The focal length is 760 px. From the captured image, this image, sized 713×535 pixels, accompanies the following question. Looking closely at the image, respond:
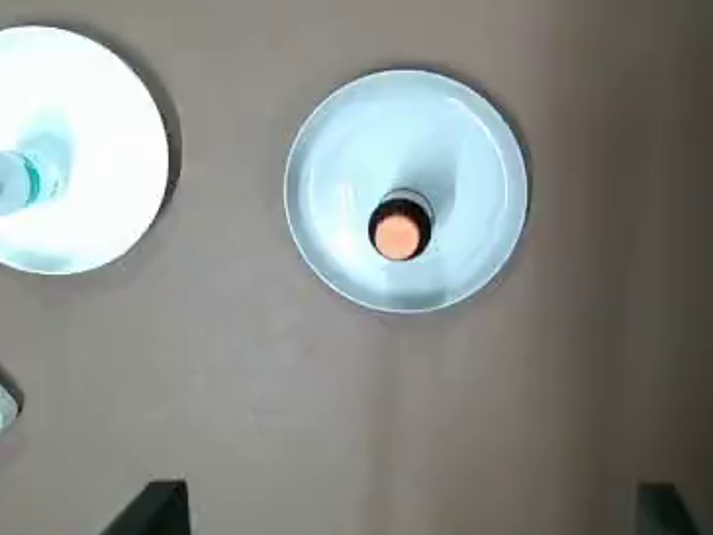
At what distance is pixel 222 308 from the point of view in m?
0.626

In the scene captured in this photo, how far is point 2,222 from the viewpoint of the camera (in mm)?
620

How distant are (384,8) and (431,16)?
0.117ft

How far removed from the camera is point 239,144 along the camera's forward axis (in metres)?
0.599

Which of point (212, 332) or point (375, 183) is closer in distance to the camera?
point (375, 183)

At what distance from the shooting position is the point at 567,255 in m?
0.589

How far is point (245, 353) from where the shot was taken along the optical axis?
2.072ft

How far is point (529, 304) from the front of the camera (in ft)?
1.967

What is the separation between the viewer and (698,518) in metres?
0.620

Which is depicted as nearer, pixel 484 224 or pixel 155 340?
pixel 484 224

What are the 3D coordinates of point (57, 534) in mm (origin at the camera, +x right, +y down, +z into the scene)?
(-249, 224, 680)

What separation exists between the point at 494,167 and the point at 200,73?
234 mm

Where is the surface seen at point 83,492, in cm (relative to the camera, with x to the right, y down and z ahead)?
(-22.5, 18.7, 67.0)

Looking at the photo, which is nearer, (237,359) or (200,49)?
(200,49)

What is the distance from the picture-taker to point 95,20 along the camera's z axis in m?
0.592

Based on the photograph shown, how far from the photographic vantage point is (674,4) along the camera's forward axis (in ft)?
1.781

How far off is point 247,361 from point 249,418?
4.9cm

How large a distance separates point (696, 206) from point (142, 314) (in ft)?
1.474

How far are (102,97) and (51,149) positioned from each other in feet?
0.187

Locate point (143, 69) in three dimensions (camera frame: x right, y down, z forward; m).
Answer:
(-0.158, -0.150, 0.595)

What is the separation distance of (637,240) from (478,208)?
0.425 ft
